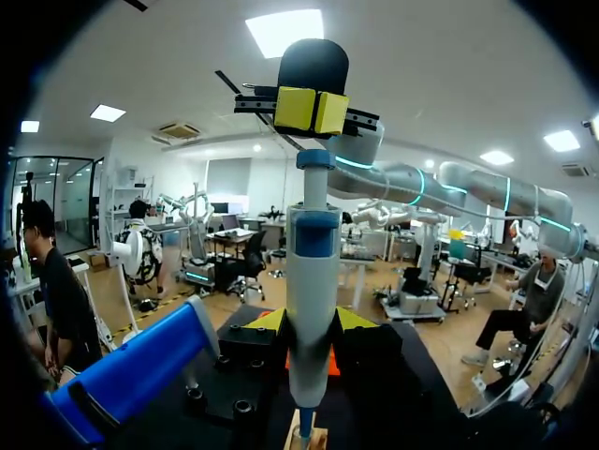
Q: Give me the range from the camera to pixel [219, 128]. Report lengths in m. Just the number.
A: 3.20
Q: quick q: pixel [442, 114] under 4 meters from the cam? Reply YES or NO.
A: YES
Q: Given the plunger button at [315, 159] and pixel [453, 323], return the one farther from the camera.
A: pixel [453, 323]
Q: Is pixel [148, 262] more remote from the camera than pixel [167, 191]? Reply YES or NO.
A: NO
Q: Estimate how far from the lens pixel [452, 130] is. Report lengths in m. Just the number.
A: 2.19
